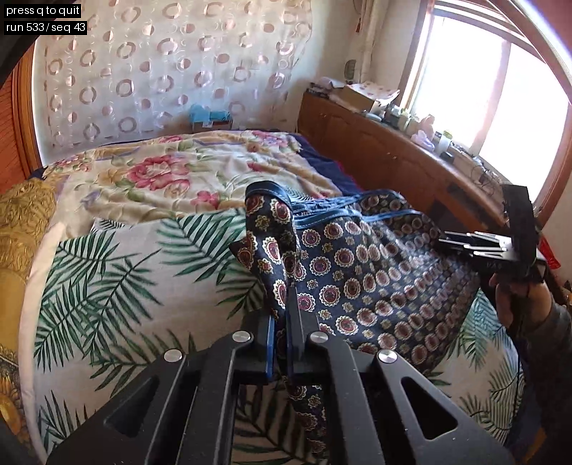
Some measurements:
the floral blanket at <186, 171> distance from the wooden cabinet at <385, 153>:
123.7 cm
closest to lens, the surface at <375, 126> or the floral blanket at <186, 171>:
the floral blanket at <186, 171>
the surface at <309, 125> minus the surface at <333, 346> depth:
179.0 cm
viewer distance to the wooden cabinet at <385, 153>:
129.2 cm
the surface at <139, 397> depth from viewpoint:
4.4 cm
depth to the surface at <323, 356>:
7.1 cm
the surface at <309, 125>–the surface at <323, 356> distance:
212.5 cm
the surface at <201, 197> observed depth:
68.9 cm
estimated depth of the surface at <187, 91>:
135.3 cm
